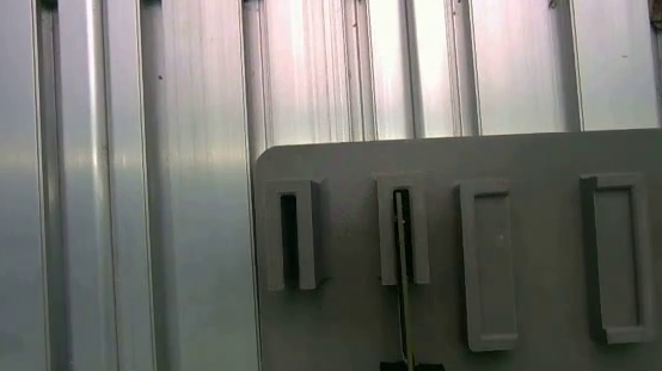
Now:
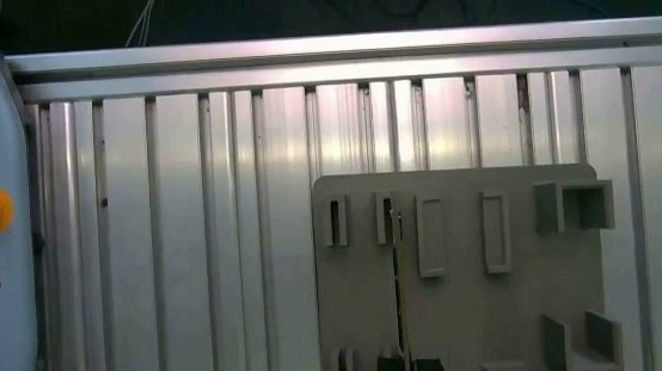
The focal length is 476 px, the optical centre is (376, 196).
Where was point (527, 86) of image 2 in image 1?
out of view
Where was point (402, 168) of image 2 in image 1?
[427, 133]
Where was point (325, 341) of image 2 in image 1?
out of view
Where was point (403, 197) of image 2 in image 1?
[432, 188]
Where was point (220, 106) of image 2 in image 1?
[79, 14]
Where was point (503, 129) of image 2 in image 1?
[621, 59]
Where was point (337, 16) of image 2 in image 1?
out of view
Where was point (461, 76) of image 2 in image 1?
out of view
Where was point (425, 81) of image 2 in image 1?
out of view
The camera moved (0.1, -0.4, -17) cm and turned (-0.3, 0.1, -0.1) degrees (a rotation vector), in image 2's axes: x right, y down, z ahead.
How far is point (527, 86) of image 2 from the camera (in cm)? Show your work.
Match in image 1: out of view, so can't triangulate
Estimated depth ~ 35.7 cm
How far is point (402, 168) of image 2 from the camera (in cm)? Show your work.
Match in image 1: (427, 133)
Lens distortion: small
With the camera's turn undone = (427, 133) rotated by (0.3, -0.1, 0.1) degrees = (426, 131)
Shift in y = 131 - 168 = -37 px
Pixels from centre = 131 - 196 = -65 px
Depth = (focal length * move down - pixels from centre * move ahead) / shift = (476 * (-0.4) - (-65) * (-17)) / (-37) = (-190.4 - 1105) / (-37) = -1295.4 / (-37) = 35.0 cm
